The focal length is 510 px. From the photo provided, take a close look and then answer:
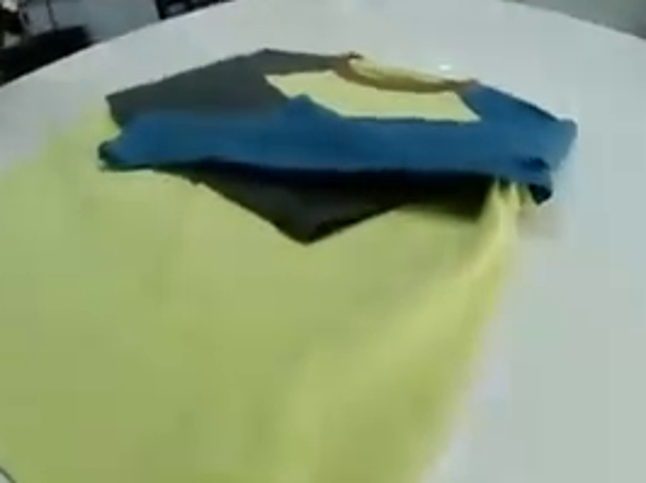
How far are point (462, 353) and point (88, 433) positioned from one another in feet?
0.452

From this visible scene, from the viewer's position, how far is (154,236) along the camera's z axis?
0.249m

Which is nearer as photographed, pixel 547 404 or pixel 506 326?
pixel 547 404

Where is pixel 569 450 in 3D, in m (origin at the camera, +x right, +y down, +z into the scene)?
(0.086, 0.065, 0.149)

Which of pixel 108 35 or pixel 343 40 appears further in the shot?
pixel 108 35

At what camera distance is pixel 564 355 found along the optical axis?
7.23 inches

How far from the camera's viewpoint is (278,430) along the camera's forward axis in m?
0.152

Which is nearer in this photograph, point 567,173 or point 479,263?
point 479,263

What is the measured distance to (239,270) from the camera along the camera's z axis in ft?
0.733

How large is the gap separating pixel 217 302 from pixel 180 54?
0.455 metres

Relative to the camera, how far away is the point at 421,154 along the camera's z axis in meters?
0.269

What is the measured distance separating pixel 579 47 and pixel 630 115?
276 mm

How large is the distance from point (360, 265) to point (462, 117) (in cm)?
19.4

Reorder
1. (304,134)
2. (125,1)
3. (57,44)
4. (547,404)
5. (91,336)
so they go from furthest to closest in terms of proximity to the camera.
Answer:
1. (57,44)
2. (125,1)
3. (304,134)
4. (91,336)
5. (547,404)

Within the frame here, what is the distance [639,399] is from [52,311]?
25.1 centimetres

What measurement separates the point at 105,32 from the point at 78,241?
239.6 cm

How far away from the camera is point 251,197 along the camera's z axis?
27.1 centimetres

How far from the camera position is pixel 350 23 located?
661mm

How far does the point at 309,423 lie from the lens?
0.155 meters

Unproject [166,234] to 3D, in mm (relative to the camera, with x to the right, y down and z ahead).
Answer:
(-78, -5, 250)

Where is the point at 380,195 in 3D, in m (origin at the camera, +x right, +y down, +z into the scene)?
(0.030, -0.025, 0.268)

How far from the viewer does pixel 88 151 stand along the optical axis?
13.52 inches

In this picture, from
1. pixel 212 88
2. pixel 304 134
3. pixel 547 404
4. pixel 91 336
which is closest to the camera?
pixel 547 404
